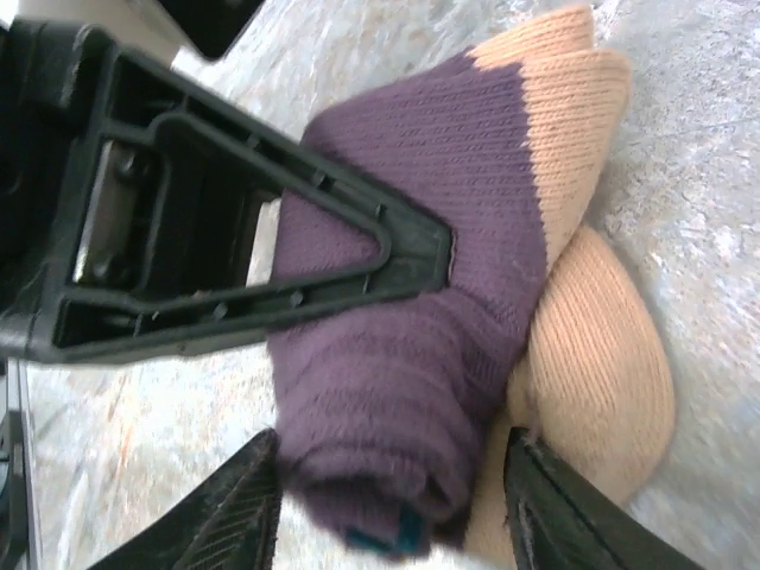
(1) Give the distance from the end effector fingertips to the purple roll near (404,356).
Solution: I estimate 24 mm.
